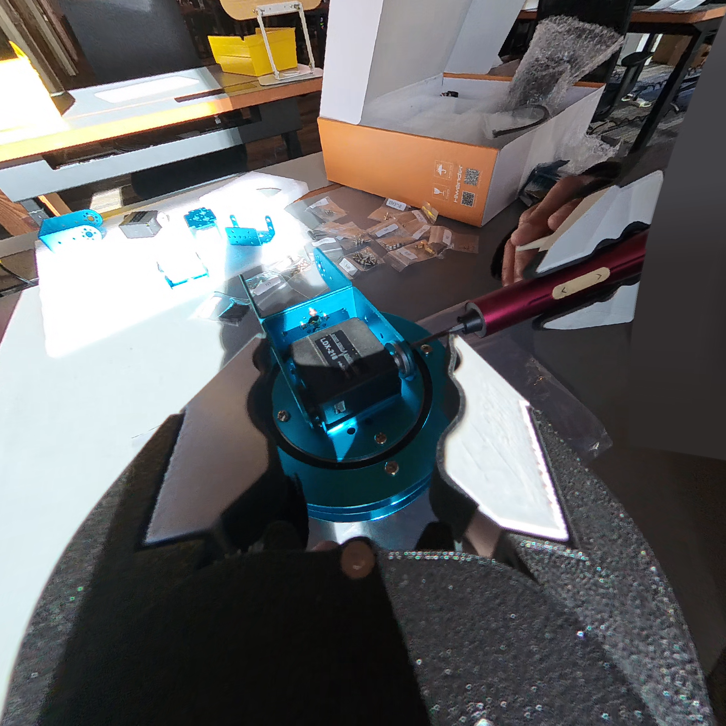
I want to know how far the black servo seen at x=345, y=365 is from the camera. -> 13.7 centimeters.
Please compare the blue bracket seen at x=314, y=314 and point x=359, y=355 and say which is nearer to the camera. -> Point x=359, y=355.
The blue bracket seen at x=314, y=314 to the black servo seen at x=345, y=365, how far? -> 5.3 centimeters.
